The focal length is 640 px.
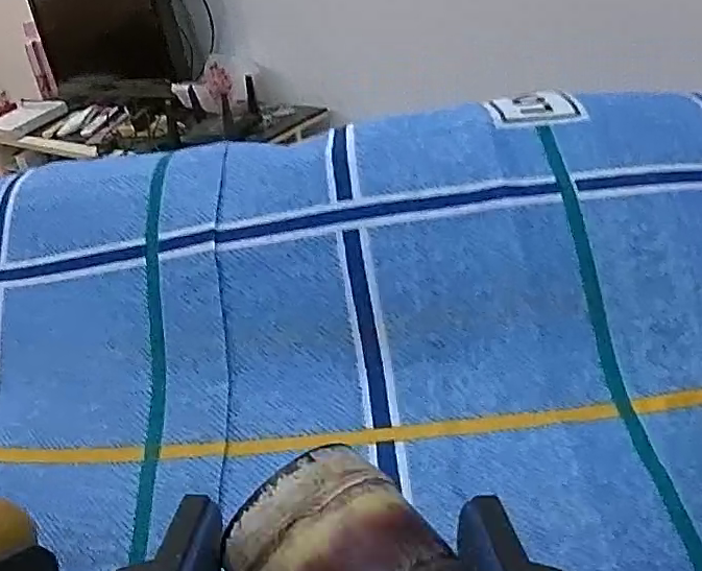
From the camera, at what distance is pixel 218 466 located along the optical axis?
0.622 feet

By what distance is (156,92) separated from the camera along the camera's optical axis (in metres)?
1.625

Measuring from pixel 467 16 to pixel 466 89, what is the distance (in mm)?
153

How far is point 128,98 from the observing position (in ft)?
5.698

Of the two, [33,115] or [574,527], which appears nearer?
[574,527]

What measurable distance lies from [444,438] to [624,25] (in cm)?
100.5

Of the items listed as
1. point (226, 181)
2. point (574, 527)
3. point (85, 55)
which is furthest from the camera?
point (85, 55)

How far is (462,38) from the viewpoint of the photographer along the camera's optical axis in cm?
116.9

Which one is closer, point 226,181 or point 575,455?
point 575,455

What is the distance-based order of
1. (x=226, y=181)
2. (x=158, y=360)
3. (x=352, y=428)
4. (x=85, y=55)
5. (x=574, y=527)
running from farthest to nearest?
1. (x=85, y=55)
2. (x=226, y=181)
3. (x=158, y=360)
4. (x=352, y=428)
5. (x=574, y=527)

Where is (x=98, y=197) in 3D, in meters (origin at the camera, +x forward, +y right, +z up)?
(0.247, -0.103, 0.037)

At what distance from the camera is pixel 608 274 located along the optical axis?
0.203m

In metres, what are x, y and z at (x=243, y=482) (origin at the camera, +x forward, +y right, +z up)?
(0.183, -0.032, -0.059)

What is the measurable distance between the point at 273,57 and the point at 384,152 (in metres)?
1.396

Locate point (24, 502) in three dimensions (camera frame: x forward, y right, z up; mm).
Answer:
(183, -108, -70)

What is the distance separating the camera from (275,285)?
0.219m

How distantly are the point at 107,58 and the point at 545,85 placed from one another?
1.284 metres

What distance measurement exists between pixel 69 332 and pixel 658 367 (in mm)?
210

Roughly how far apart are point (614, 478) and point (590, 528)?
0.019 metres

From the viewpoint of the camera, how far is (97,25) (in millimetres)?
1684

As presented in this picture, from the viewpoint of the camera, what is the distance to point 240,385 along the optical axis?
211mm

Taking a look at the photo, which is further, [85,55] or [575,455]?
[85,55]

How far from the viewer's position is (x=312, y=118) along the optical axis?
1.462 m
